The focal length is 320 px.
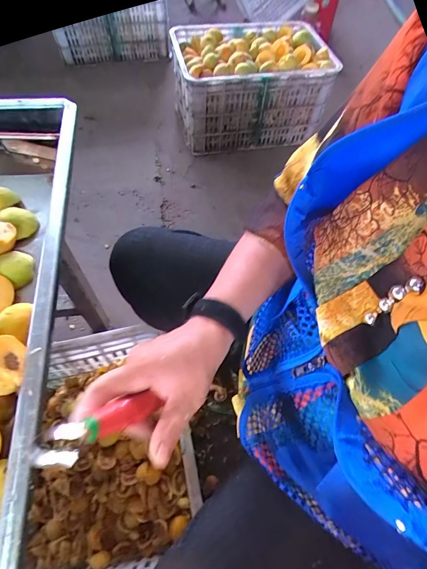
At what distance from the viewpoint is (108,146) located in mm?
1021

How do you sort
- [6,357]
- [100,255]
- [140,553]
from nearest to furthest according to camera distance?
[6,357] < [140,553] < [100,255]

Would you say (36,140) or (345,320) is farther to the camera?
(36,140)

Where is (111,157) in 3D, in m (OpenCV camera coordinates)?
(-0.349, -0.434, 1.081)

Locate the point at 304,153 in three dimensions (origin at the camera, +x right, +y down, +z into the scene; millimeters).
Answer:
(94, -135, 326)

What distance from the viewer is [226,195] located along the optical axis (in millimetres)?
1063

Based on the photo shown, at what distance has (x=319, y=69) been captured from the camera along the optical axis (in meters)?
0.969

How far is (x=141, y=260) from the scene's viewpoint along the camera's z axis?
481 millimetres

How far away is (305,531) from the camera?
0.334 m

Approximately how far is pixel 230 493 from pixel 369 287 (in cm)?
31.5

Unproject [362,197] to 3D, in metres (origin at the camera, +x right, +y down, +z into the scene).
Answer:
(0.092, -0.054, 0.196)

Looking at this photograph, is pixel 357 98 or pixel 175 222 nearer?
pixel 357 98

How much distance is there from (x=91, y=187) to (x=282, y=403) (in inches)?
43.76

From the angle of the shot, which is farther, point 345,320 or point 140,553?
point 140,553

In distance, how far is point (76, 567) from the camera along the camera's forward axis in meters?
0.498

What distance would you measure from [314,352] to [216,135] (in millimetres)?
962

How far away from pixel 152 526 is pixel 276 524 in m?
0.253

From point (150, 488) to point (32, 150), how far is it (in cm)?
57.4

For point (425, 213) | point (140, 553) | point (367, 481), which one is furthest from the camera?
point (140, 553)

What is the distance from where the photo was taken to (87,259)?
86.9cm

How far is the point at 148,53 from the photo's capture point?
40.57 inches

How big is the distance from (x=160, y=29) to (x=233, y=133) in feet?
1.521

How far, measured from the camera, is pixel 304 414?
272 mm
